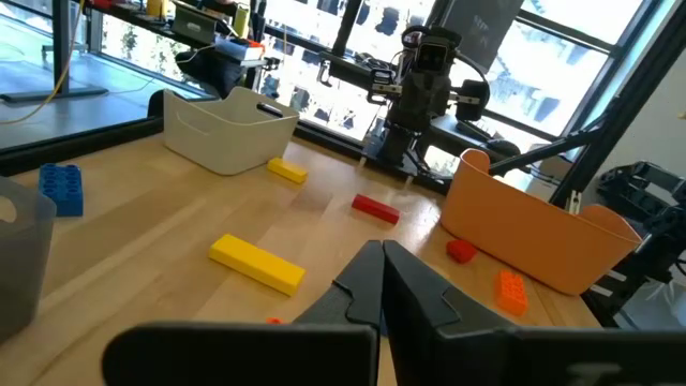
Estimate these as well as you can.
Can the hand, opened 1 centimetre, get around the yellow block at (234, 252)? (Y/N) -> N
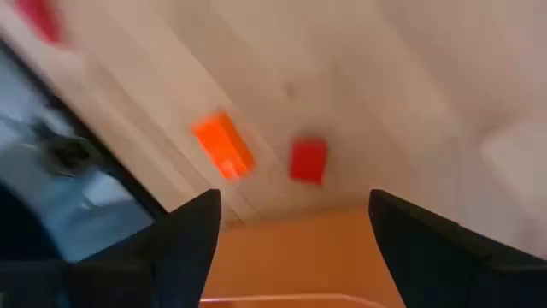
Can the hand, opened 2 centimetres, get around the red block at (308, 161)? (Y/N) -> N
